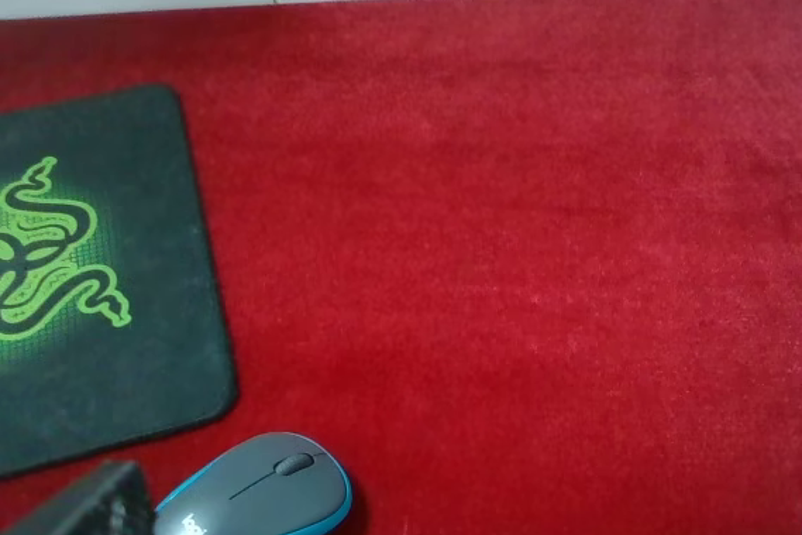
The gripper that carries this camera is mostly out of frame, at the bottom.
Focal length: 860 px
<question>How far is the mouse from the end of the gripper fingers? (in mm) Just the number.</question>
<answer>249</answer>
